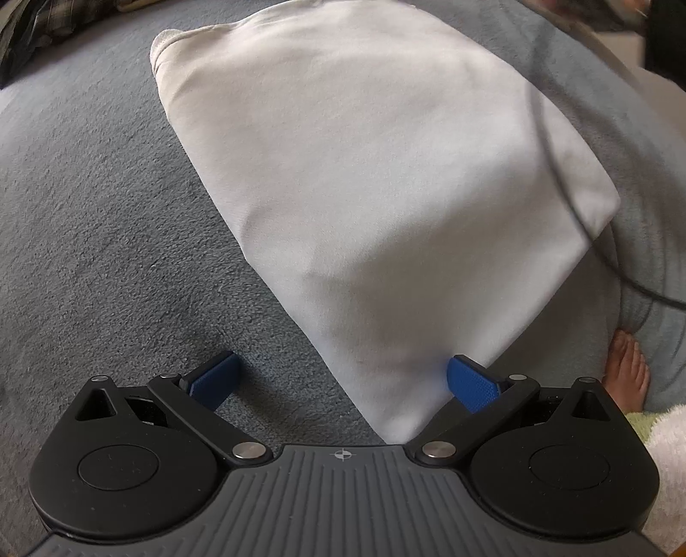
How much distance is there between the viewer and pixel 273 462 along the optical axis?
5.9cm

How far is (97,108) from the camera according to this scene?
13.7cm

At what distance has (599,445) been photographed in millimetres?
50

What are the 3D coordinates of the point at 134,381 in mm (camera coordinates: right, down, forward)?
(-109, 51, 136)

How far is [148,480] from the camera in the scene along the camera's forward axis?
4.7 cm

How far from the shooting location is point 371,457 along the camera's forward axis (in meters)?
0.061

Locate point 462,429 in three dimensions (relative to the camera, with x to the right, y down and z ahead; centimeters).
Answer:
(2.8, 3.6, 6.9)

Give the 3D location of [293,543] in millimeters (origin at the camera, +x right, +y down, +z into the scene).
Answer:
(-8, 41, 38)

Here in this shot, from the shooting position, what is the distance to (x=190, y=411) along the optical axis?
7.4 centimetres

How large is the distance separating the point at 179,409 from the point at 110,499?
0.037 metres

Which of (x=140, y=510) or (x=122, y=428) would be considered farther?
(x=122, y=428)

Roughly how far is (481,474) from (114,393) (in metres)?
0.097

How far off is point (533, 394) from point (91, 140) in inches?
9.68

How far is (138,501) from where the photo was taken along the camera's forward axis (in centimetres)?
4.0

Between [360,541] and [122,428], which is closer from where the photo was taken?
[360,541]

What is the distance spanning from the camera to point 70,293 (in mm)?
131

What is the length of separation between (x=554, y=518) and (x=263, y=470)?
0.057m

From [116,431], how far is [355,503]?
0.058 metres

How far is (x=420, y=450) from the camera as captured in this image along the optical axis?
62mm

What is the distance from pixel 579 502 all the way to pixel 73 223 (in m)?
0.231
